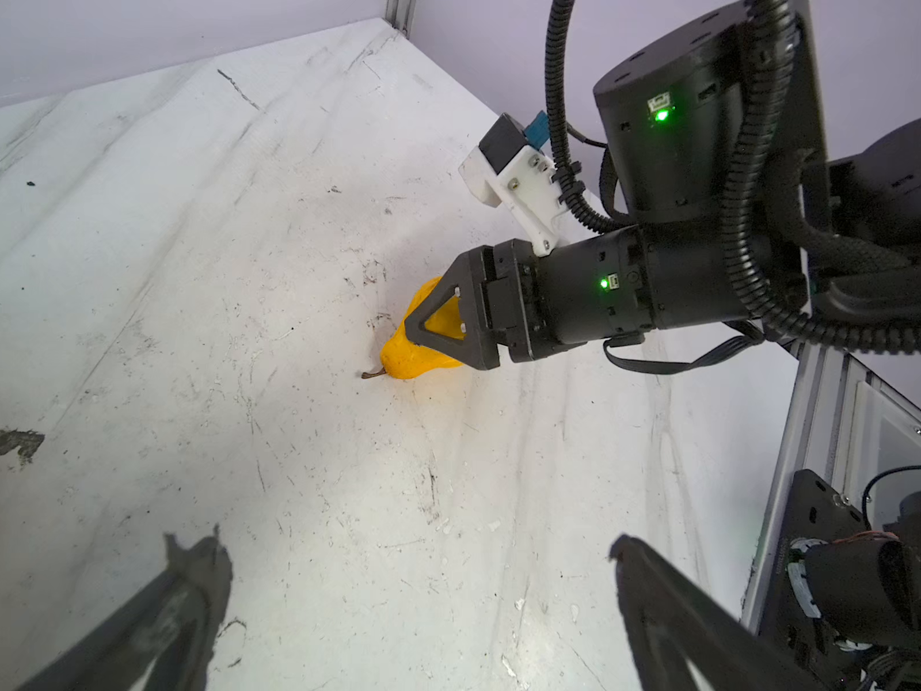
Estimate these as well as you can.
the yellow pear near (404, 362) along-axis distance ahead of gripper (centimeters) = 19.6
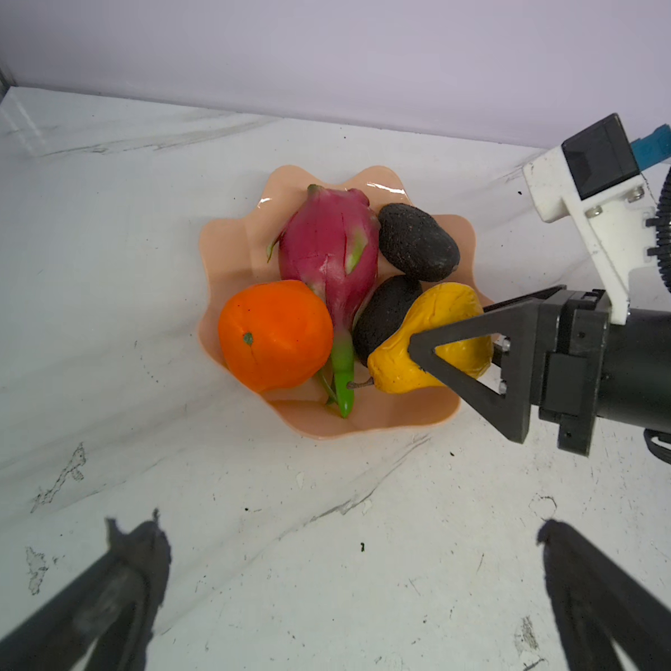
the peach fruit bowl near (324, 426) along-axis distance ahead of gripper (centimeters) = 14.4
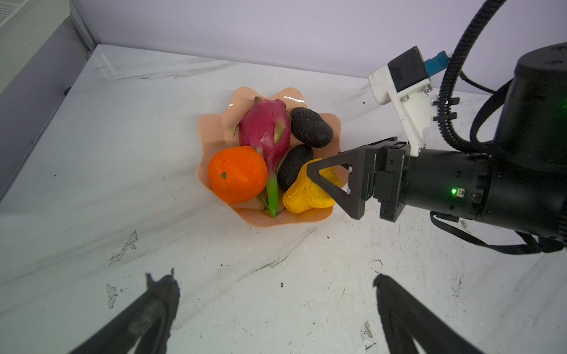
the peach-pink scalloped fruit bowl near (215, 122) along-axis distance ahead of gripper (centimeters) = 26.8
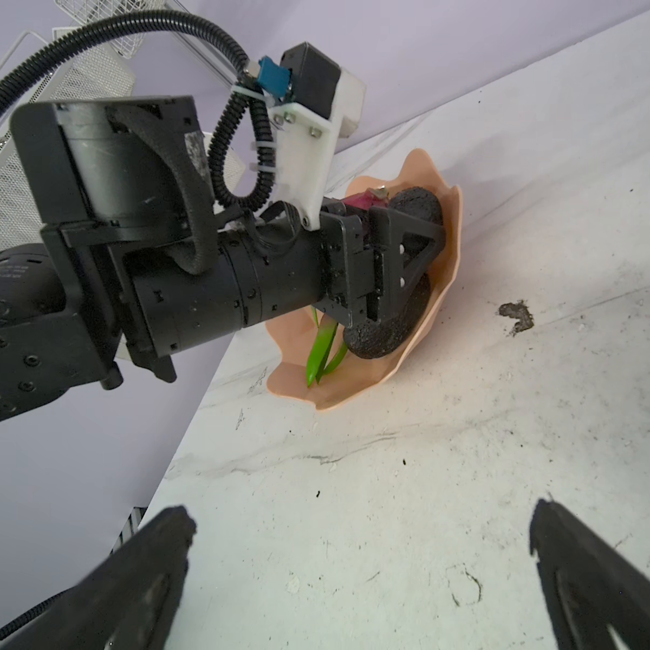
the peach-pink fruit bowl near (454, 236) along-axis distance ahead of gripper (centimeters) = 22.1
